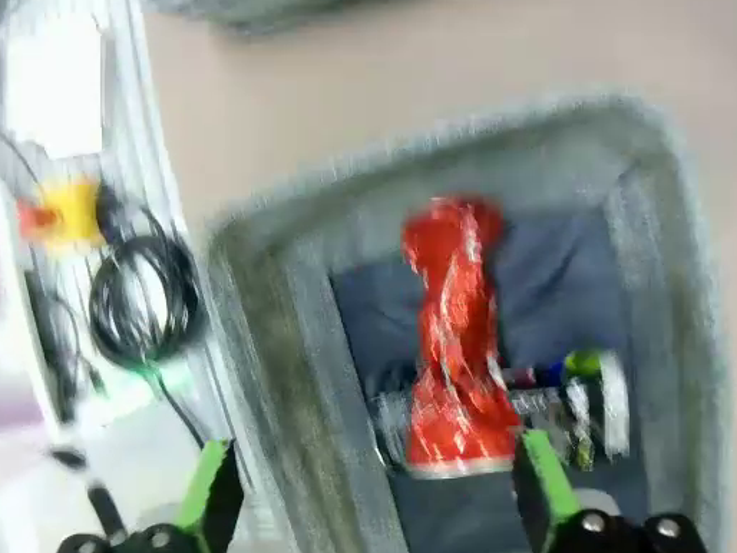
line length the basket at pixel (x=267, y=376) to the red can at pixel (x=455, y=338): 10.4 cm
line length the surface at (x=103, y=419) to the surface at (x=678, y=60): 55.0 cm
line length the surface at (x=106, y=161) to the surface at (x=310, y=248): 36.5 cm
